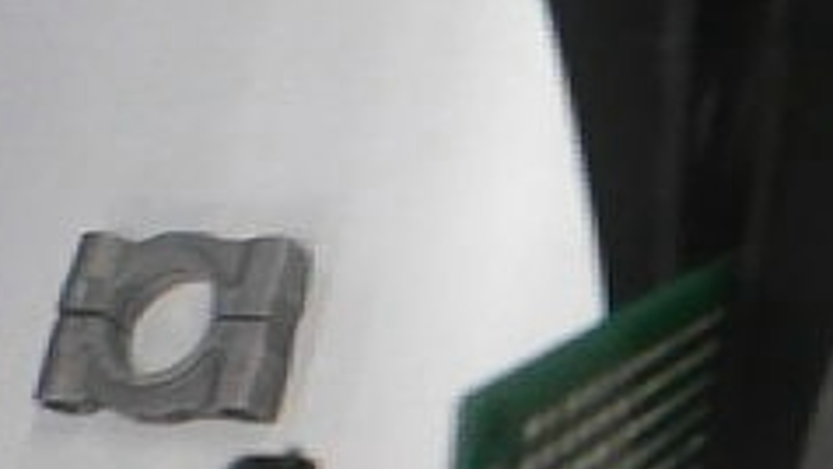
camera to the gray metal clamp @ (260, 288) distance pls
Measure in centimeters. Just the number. 34.5
